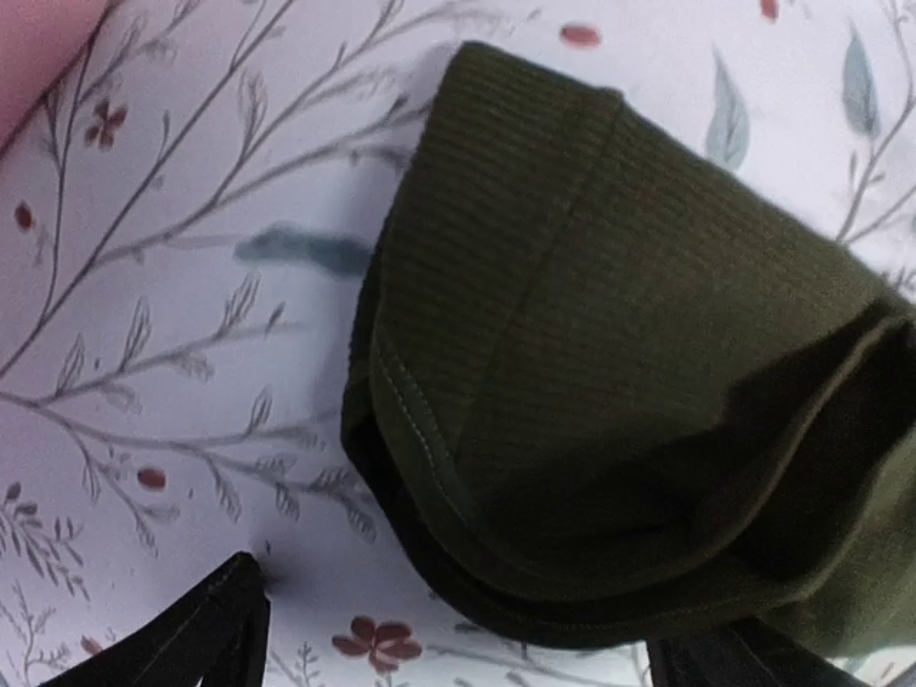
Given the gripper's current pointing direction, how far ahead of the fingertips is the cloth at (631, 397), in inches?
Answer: Approximately 0.4 in.
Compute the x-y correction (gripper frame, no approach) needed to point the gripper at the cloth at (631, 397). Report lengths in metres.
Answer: Shift 0.032 m to the right and 0.040 m up.
